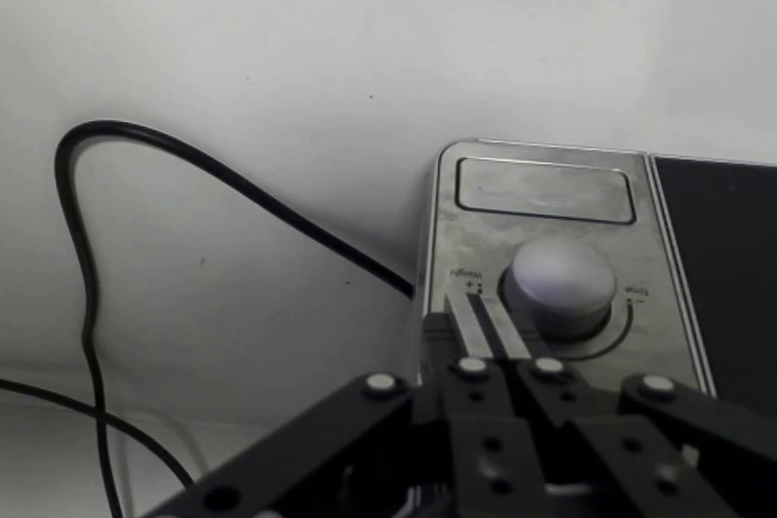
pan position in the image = Not visible
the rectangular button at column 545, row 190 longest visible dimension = 6 cm
